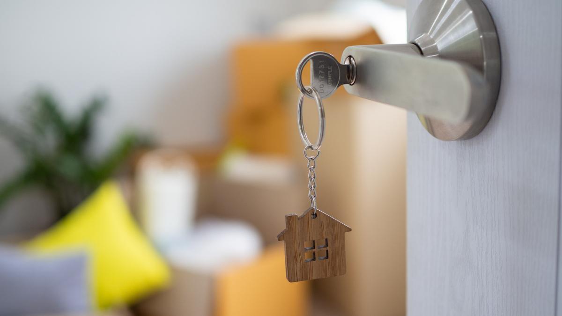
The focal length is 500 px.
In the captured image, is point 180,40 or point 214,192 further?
point 180,40

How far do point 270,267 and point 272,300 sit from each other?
0.13 meters

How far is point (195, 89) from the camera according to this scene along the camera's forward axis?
10.6 ft

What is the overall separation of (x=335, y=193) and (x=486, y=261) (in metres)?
2.06

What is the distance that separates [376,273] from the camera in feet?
7.30

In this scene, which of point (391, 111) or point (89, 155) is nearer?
point (391, 111)

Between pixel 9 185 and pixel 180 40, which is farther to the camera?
pixel 180 40

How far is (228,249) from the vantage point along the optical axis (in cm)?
200

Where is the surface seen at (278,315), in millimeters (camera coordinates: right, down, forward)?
(-8, 517, 1650)

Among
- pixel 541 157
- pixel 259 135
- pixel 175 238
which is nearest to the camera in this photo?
pixel 541 157

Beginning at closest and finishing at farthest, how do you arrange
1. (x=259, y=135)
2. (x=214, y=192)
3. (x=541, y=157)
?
(x=541, y=157) → (x=214, y=192) → (x=259, y=135)

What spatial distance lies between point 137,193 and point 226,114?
3.92ft

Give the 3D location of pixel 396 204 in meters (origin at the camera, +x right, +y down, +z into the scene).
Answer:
(0.52, 0.21, 2.27)

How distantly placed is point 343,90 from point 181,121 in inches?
51.4

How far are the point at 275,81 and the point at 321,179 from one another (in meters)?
0.88

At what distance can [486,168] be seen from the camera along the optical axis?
0.25 meters

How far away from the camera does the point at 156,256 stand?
200cm

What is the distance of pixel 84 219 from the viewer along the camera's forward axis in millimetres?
1903

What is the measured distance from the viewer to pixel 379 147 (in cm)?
219

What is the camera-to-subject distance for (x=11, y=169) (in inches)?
104

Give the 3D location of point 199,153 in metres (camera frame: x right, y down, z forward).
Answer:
(-0.50, -0.03, 3.09)

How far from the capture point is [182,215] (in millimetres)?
2141

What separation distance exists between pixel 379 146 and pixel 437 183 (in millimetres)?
1929
